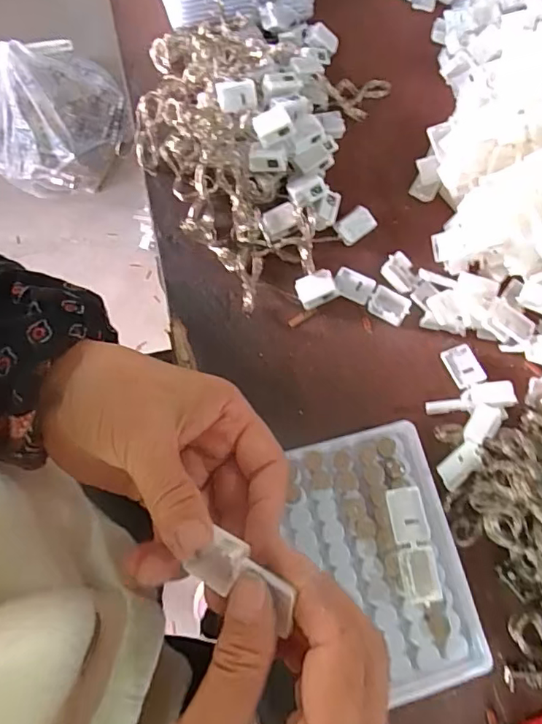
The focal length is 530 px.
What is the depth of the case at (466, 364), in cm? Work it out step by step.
Edge pixels: (452, 347), (475, 386)
Physical span ≈ 3.1 cm
Span in pixels = √((475 - 452)² + (386 - 347)²) = 45 px
Distance = focal length × physical span / span in pixels = 530 × 3.1 / 45 = 36.5 cm
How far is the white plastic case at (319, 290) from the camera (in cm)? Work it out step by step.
Edge pixels: (297, 298), (335, 281)
Physical span ≈ 2.9 cm
Span in pixels = √((335 - 297)² + (298 - 281)²) = 42 px
Distance = focal length × physical span / span in pixels = 530 × 2.9 / 42 = 36.6 cm
